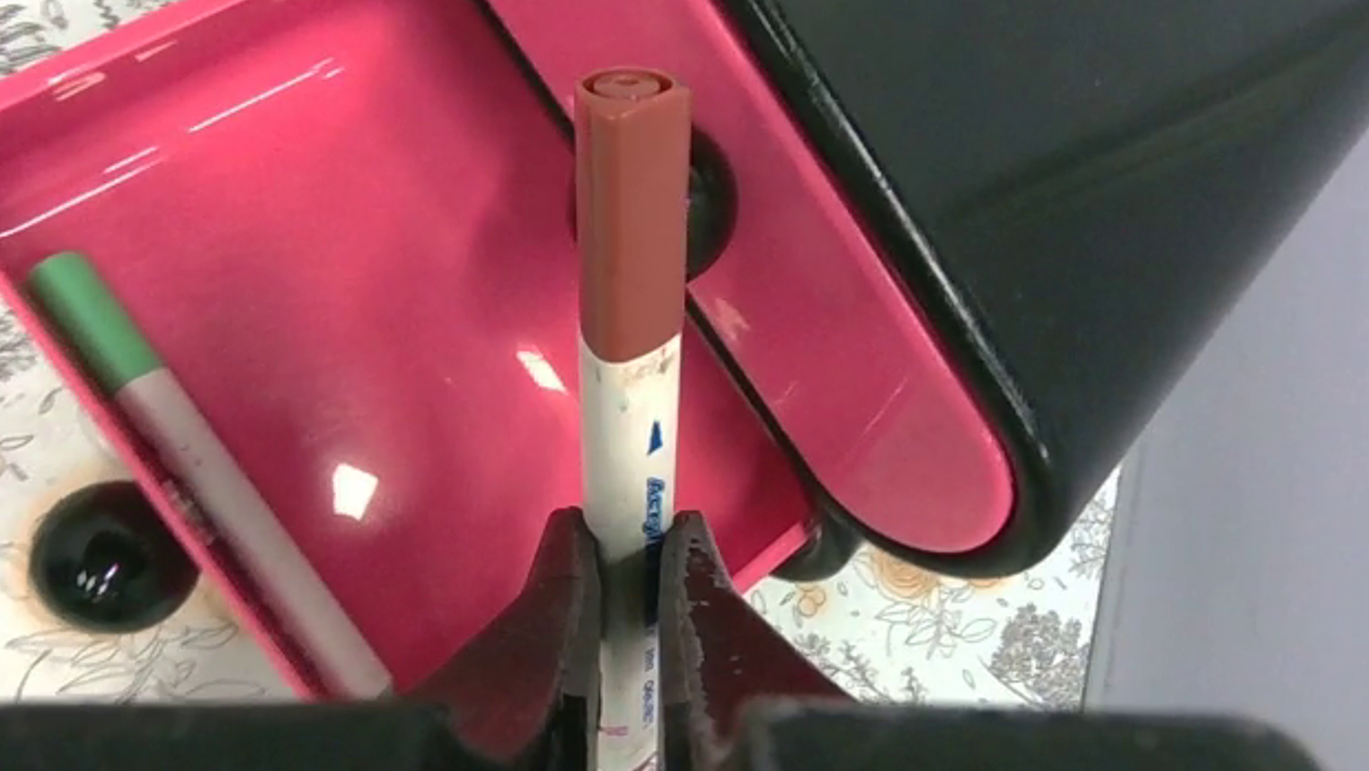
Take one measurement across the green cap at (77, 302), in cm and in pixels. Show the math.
True size ≈ 2.8 cm
Endpoints: (45, 258), (133, 378)
Apparent size = √((133 - 45)² + (378 - 258)²) = 149 px
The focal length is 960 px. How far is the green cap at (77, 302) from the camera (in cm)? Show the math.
Distance = focal length × true size / apparent size = 960 × 2.8 / 149 = 18.0 cm
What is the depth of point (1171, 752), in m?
0.032
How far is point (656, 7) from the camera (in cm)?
15.7
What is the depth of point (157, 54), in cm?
19.2
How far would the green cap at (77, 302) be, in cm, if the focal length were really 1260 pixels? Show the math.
Distance = focal length × true size / apparent size = 1260 × 2.8 / 149 = 23.7 cm
